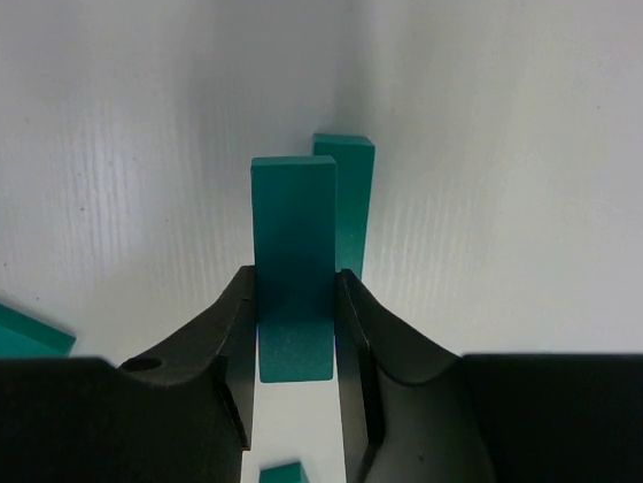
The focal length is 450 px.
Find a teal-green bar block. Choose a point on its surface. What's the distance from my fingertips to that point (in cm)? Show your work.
Where the fingertips would meet: at (297, 278), depth ≈ 14.9 cm
Teal-green bar block: at (293, 189), depth ≈ 13.5 cm
Forward = object depth - fingertip depth = 13.5 - 14.9 = -1.4 cm
Right of the fingertips ≈ -0.1 cm
Down from the fingertips ≈ -2.9 cm
Distance = sqrt(forward^2 + right^2 + down^2) = sqrt((-1.4)^2 + (-0.1)^2 + (-2.9)^2) = 3.2 cm
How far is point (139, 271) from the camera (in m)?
0.219
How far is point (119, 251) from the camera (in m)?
0.216
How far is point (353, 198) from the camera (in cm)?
18.6
